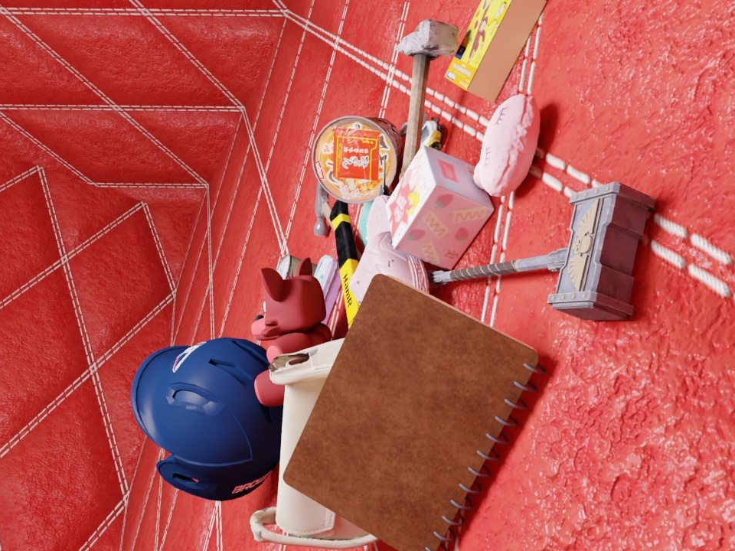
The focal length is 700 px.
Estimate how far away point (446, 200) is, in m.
0.766
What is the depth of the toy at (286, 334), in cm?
102.7
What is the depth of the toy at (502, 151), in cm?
73.9
